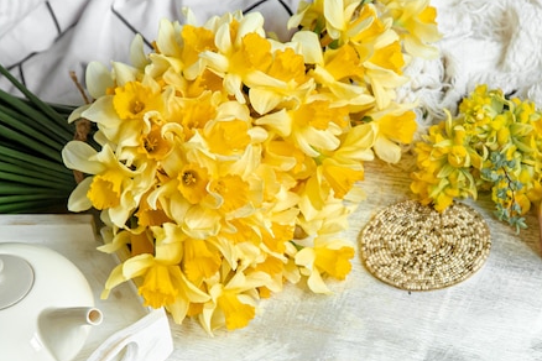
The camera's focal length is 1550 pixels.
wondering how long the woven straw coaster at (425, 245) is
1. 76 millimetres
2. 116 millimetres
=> 2. 116 millimetres
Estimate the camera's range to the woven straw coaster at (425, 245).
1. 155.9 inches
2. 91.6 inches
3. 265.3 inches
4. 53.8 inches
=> 4. 53.8 inches
